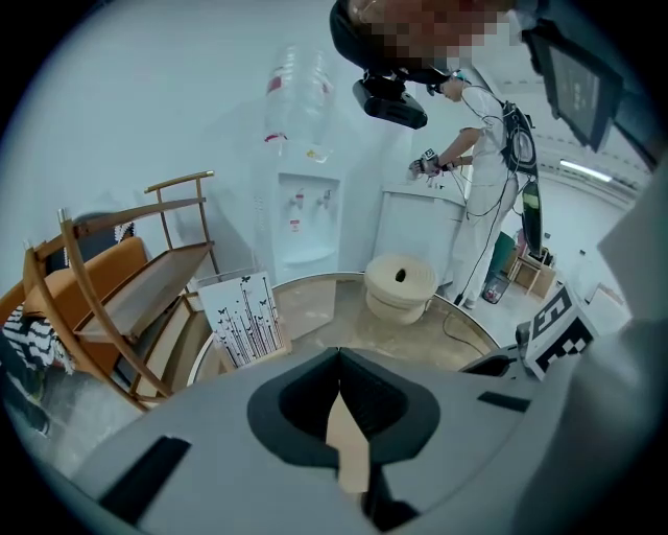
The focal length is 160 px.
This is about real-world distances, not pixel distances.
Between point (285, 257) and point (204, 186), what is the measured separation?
0.65 m

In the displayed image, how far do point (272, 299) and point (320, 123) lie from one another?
2.114 feet

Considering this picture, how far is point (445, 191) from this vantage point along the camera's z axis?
66.4 cm

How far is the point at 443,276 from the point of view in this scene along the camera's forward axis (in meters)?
1.05

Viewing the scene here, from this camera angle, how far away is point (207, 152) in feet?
1.83

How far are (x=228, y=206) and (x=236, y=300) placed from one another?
0.81m

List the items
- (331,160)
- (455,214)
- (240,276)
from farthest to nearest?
(455,214) → (331,160) → (240,276)

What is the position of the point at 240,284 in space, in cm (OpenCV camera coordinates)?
(-11.8, 2.0, 17.8)

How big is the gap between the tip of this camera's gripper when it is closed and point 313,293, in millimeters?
347

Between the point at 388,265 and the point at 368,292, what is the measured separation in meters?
0.09

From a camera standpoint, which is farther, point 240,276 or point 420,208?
point 420,208

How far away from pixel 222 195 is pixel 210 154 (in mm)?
235

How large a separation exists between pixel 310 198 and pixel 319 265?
267mm

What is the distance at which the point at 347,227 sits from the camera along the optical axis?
3.514 ft

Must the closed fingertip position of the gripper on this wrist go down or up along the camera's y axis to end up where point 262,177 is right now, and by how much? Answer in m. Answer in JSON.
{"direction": "up", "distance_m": 0.353}

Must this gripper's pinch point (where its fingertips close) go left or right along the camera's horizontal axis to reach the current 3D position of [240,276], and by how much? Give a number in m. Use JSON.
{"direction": "left", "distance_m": 0.125}

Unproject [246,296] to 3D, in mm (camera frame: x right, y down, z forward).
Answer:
(-114, 36, 185)

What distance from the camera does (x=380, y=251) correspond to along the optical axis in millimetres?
1187

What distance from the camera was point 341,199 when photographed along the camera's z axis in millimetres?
601

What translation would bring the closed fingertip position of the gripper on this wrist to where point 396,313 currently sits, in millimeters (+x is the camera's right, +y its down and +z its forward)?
(107, 34, 173)

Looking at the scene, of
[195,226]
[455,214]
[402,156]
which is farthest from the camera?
[402,156]

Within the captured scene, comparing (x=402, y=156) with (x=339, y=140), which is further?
(x=402, y=156)

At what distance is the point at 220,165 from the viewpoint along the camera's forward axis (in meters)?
0.62

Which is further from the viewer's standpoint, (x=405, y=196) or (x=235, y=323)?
(x=405, y=196)

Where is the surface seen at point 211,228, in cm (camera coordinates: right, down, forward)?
(-69.5, -22.4, 73.4)

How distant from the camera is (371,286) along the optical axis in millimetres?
297

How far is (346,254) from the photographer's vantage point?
1.16m
